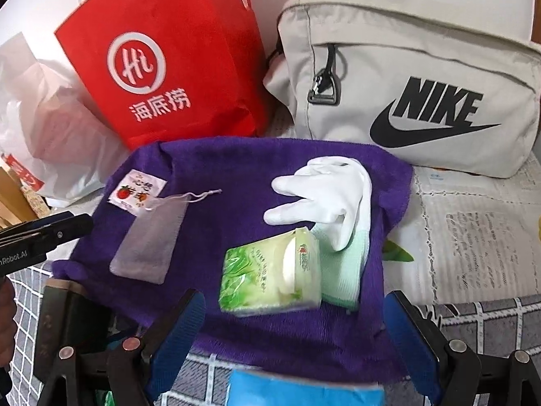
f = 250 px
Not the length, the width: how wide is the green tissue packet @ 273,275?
The green tissue packet @ 273,275: about 5.4 cm.
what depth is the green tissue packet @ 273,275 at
Estimated at 16.8 cm.
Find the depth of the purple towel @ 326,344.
Its depth is about 16.7 cm.
